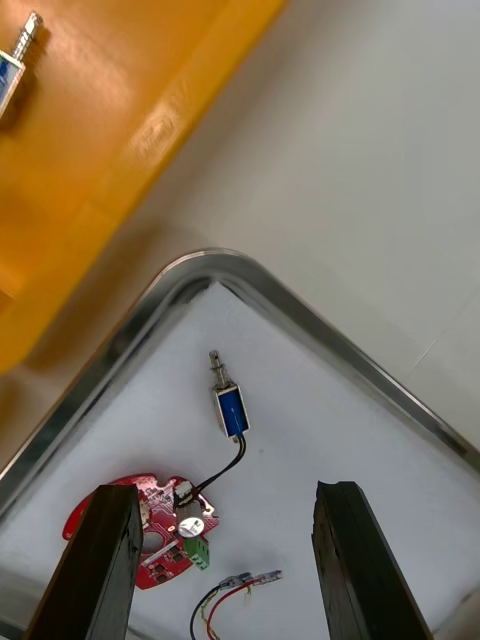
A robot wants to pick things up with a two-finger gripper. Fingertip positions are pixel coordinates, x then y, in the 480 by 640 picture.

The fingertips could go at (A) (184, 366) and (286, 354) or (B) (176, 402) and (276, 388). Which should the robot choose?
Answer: B

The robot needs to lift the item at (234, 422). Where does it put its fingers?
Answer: [[197, 403], [256, 386]]

